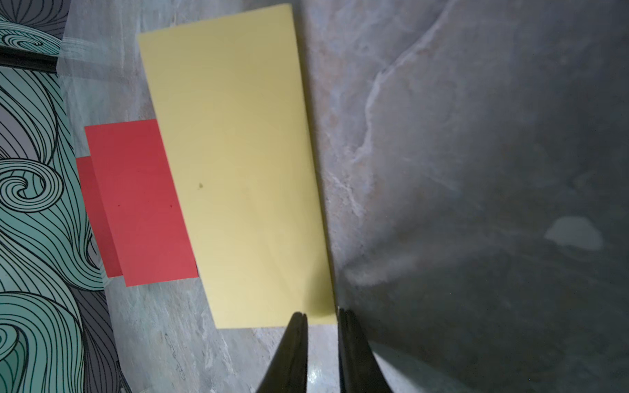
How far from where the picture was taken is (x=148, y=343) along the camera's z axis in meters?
0.355

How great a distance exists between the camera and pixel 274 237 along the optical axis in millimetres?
98

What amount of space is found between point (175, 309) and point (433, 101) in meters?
0.279

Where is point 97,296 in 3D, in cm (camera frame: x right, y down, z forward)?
(-58.0, 24.8, 63.0)

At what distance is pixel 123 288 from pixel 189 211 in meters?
0.445

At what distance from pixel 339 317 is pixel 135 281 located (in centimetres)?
18.5

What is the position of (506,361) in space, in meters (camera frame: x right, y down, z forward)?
(0.053, 0.042, 0.063)

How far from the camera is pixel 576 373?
5.5cm

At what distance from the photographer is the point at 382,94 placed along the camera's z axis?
2.82 inches

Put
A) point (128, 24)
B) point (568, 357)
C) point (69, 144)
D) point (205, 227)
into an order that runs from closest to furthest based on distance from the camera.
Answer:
point (568, 357), point (205, 227), point (128, 24), point (69, 144)

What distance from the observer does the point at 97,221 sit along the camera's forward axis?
0.239m

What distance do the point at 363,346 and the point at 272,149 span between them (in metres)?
0.072

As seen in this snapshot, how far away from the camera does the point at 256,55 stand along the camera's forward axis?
3.27 inches

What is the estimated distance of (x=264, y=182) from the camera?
0.309ft

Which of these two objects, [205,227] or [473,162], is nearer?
[473,162]

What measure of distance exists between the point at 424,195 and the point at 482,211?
15mm

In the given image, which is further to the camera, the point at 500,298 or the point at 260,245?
the point at 260,245

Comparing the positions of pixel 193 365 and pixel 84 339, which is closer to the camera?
pixel 193 365

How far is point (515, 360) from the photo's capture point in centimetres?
6.2

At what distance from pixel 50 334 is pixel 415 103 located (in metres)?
0.896

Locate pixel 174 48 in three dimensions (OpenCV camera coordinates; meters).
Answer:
(-0.053, -0.053, 0.089)

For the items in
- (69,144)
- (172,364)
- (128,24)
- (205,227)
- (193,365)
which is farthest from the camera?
(69,144)

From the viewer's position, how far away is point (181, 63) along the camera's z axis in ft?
0.294
